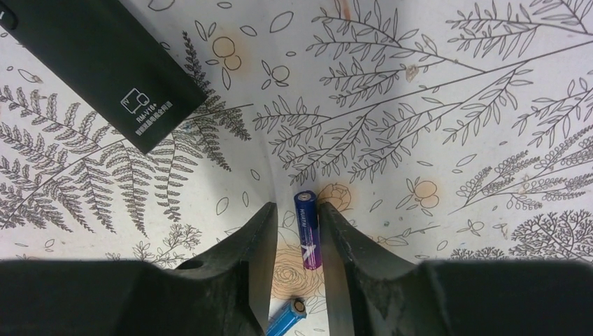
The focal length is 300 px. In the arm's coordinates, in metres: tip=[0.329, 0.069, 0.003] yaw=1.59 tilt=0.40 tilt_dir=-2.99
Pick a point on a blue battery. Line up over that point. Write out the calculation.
Blue battery: pixel (305, 199)
Where the gripper would land: (297, 208)
Error right in the picture ~ 0.004 m
Error up in the picture ~ 0.007 m
Picture right, in the arm's axes = (cos(yaw), sin(yaw)) = (cos(1.59), sin(1.59)) = (-0.019, 1.000)
Picture up, in the arm's axes = (-sin(yaw), cos(yaw)) = (-1.000, -0.019)
Move = error right * picture right + error up * picture up = 0.004 * (-0.019, 1.000) + 0.007 * (-1.000, -0.019) = (-0.007, 0.004) m
New position = tip + move = (0.329, 0.069) + (-0.007, 0.004) = (0.322, 0.073) m
Distance to move = sqrt((-0.007)**2 + 0.004**2) = 0.008 m
Lined up before moving (within 0.02 m)? 0.008 < 0.02, so yes
